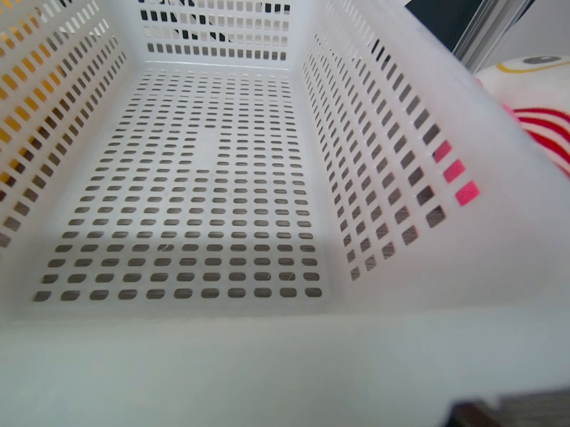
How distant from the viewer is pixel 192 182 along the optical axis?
189mm

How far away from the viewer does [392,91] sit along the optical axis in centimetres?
13.4

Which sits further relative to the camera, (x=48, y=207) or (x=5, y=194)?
(x=48, y=207)

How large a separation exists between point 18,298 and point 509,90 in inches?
14.20

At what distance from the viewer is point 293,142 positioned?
0.753 ft

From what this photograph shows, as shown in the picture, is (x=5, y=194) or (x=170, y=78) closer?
(x=5, y=194)

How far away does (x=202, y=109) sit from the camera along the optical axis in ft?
0.80

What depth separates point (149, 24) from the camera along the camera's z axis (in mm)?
254

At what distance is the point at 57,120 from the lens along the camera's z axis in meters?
0.17

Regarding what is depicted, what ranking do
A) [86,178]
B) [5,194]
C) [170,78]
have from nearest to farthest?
[5,194] < [86,178] < [170,78]

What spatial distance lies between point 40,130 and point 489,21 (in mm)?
513

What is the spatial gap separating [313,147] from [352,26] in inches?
3.48

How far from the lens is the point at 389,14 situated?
0.14 meters

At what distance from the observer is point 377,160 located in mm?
140

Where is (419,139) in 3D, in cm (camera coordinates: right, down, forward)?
(6.1, -3.2, 11.3)

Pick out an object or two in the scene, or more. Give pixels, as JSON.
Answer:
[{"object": "white perforated basket", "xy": [277, 363]}]

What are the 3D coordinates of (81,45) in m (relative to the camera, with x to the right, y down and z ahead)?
(-0.178, -0.137, 0.200)

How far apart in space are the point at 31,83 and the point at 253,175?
0.535ft
